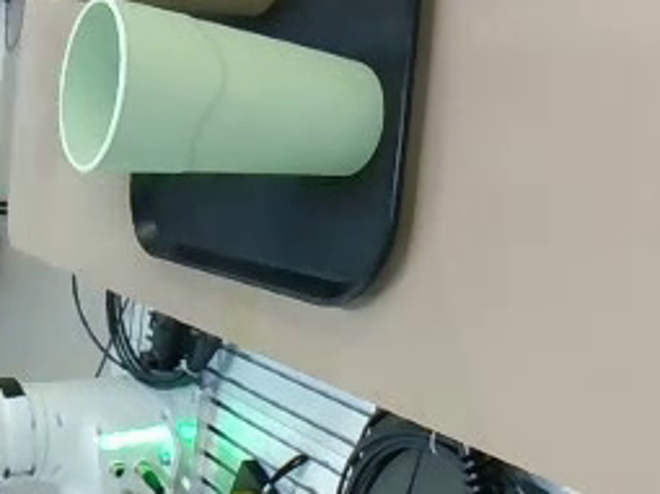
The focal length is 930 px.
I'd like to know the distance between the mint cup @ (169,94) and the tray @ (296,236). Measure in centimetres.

About 17.3 centimeters.

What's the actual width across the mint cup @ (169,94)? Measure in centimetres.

About 7.3 centimeters.

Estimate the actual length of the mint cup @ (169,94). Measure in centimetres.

About 17.4 centimeters.

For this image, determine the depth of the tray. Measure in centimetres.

About 57.3 centimeters.

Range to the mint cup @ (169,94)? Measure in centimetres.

About 42.4 centimeters.

